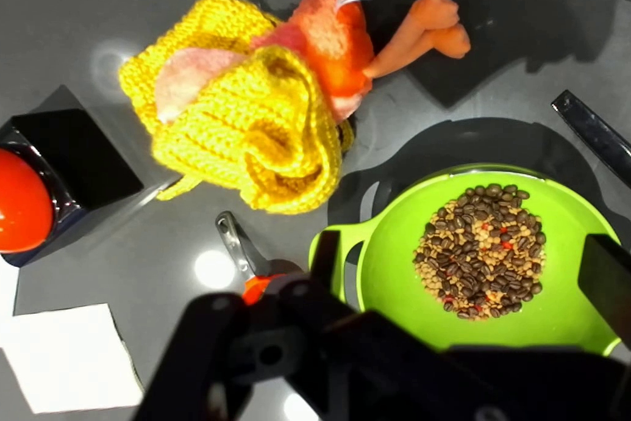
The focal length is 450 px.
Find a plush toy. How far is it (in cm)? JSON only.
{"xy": [247, 86], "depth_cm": 28.4}
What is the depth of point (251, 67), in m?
0.271
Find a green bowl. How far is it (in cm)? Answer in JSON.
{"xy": [558, 319], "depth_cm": 37.3}
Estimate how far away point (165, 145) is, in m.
0.319
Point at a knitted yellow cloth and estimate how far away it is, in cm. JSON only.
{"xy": [252, 141], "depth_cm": 29.5}
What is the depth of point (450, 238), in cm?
38.2
